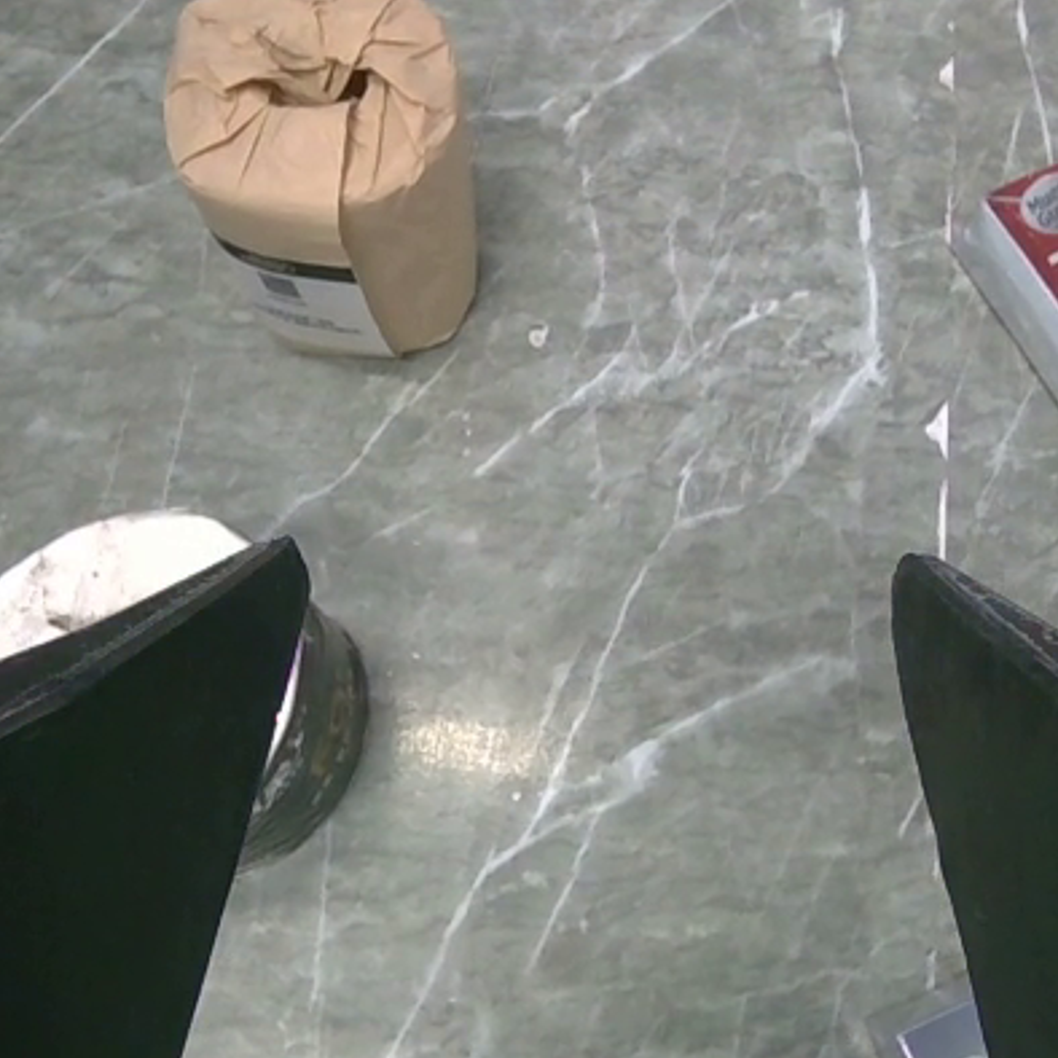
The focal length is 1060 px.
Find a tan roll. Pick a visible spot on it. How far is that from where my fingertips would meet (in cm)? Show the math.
Where the fingertips would meet: at (593, 575), depth ≈ 14.9 cm
Tan roll: at (320, 146), depth ≈ 34.3 cm
Ahead = object depth - fingertip depth = 34.3 - 14.9 = 19.4 cm
Right of the fingertips ≈ -9.7 cm
Down from the fingertips ≈ -11.7 cm
Total distance = √(ahead² + right² + down²) = √(19.4² + (-9.7)² + (-11.7)²) = 24.6 cm
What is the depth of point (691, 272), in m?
0.471
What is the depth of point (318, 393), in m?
0.437
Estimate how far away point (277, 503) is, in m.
0.417
